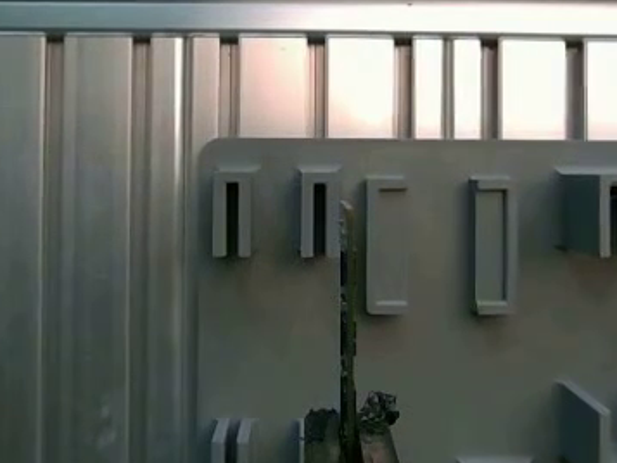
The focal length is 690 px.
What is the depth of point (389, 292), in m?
0.295
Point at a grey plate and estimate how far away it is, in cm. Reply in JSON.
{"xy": [441, 368], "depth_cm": 30.2}
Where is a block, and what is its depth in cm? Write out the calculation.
Position in the image: (388, 303)
Edge pixels: (386, 175), (386, 315)
Size in the image = 315 − 175 = 140 px
Actual size ≈ 6.0 cm
Depth = focal length × actual size ÷ size in the image = 690 × 6.0 ÷ 140 = 29.6 cm
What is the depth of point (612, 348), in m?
0.305
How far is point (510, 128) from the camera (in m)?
0.312
